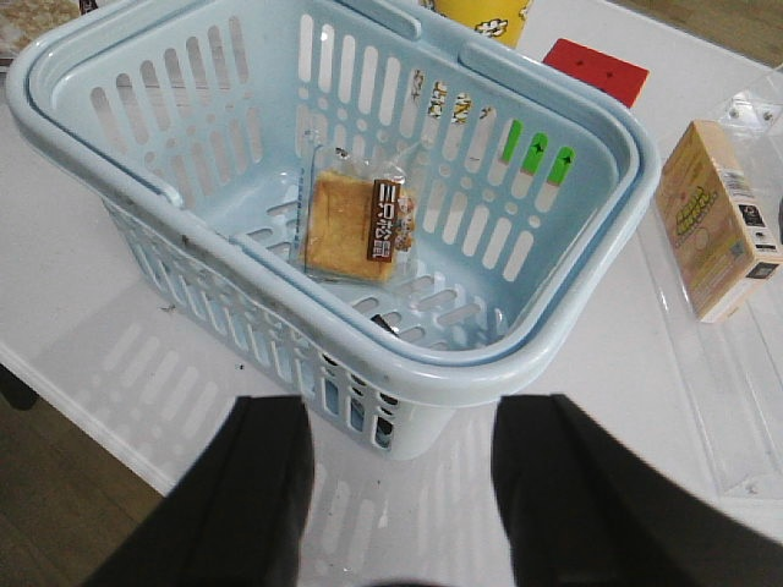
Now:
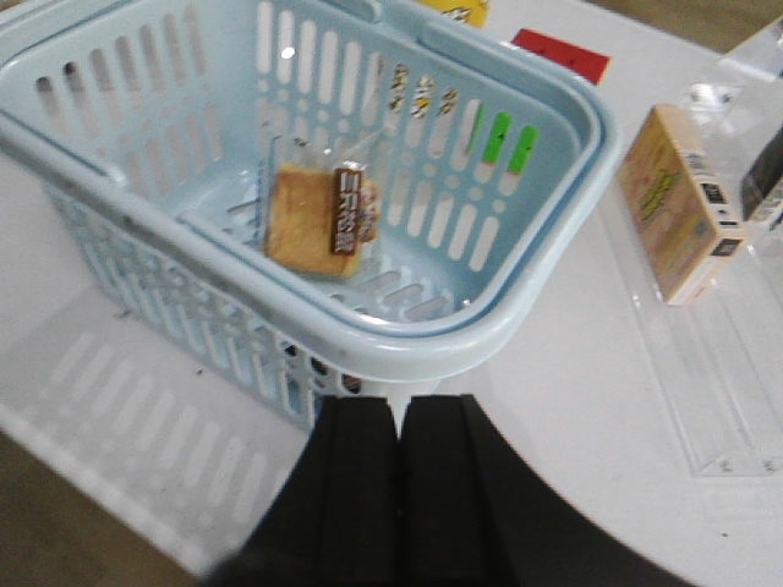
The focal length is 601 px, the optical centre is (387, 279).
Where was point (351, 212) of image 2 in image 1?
[389, 221]
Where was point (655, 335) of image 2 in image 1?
[685, 352]
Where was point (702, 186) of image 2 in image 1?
[740, 207]
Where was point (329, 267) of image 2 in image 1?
[366, 271]
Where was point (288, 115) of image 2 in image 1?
[328, 122]
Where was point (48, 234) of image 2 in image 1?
[95, 231]
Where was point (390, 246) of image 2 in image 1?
[425, 252]
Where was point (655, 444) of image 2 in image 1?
[680, 462]
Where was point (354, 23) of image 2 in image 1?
[394, 40]
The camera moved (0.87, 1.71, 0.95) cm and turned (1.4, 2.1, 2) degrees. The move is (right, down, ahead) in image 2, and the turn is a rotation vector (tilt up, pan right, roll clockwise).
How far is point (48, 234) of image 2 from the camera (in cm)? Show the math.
Match in image 1: (95, 231)
Lens distortion: small
With the camera's turn undone = (95, 231) rotated by (-1.4, -2.1, -2) degrees = (66, 256)
Parallax in y = 256 - 234 = 22 px
Pixels from centre = 256 - 279 = -23 px
Depth = (focal length × move down - pixels from centre × move ahead) / parallax = (601 × 1.71 - (-23) × 0.95) / 22 = (1027.71 - (-21.85)) / 22 = 1049.56 / 22 = 47.7 cm
